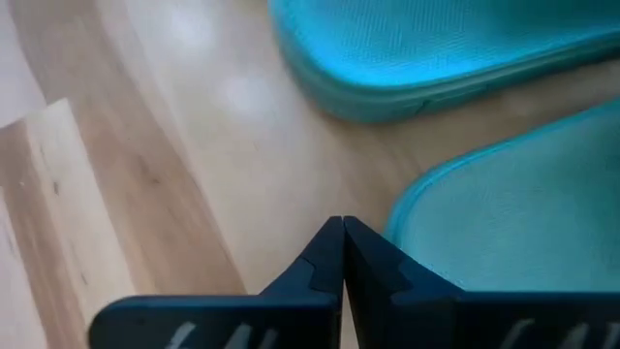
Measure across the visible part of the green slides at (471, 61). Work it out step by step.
Physical span ≈ 13.0 cm
Edges: (286, 61), (596, 61)
Span in the image = 596 - 286 = 310 px
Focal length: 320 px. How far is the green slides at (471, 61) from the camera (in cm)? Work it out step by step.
Depth = focal length × physical span / span in the image = 320 × 13.0 / 310 = 13.4 cm
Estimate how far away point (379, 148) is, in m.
0.13
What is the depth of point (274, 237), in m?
0.13
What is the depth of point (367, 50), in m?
0.13
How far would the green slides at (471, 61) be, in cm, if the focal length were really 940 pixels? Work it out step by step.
Depth = focal length × physical span / span in the image = 940 × 13.0 / 310 = 39.4 cm
